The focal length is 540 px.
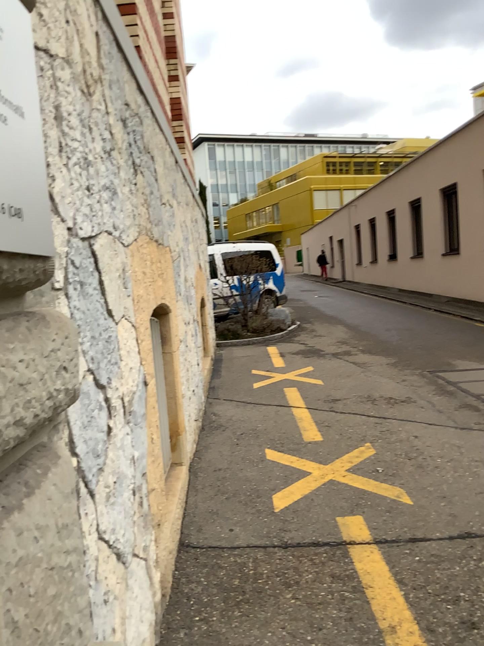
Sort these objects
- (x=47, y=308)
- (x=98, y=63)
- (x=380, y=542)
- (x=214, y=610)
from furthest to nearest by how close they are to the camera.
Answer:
1. (x=380, y=542)
2. (x=214, y=610)
3. (x=98, y=63)
4. (x=47, y=308)

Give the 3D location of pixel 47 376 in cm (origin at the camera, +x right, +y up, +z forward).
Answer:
(-31, -10, 87)

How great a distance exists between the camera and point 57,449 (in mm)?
947

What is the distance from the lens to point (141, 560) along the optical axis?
1.75m

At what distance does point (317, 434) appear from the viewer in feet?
14.1

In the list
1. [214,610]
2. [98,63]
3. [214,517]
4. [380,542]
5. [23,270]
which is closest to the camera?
[23,270]

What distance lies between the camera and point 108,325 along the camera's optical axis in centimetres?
166

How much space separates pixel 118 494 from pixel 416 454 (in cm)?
253

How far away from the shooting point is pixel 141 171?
263cm

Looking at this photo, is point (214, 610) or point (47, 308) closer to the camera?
point (47, 308)

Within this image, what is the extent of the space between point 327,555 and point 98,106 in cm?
222

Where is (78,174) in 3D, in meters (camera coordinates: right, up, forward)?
(-0.44, 0.38, 1.44)

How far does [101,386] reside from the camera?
1.52 metres

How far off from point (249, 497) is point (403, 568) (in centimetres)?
105

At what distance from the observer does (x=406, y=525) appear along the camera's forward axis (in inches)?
111

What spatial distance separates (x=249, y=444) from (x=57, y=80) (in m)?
3.31

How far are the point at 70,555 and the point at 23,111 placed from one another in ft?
2.27

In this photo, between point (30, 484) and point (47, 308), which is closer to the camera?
point (30, 484)

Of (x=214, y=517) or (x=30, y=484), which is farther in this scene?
(x=214, y=517)

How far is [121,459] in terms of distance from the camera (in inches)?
72.5

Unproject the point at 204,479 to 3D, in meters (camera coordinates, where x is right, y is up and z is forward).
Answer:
(-0.24, -1.07, 3.52)

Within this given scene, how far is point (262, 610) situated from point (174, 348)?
1.57m

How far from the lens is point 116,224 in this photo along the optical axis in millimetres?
1854
